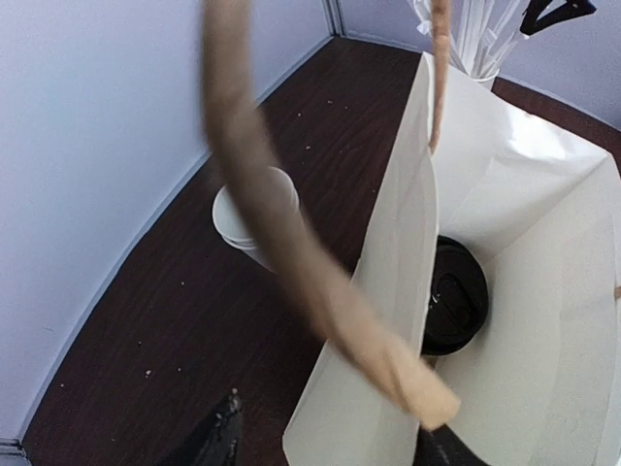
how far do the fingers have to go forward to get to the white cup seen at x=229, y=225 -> 227 millimetres more.
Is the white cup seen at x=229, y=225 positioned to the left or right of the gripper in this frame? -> Left!
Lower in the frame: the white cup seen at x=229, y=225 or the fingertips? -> In the frame, the fingertips appear lower than the white cup seen at x=229, y=225.
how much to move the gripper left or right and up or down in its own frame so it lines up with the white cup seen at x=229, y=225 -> Shift 91 millimetres to the left and 26 millimetres down.
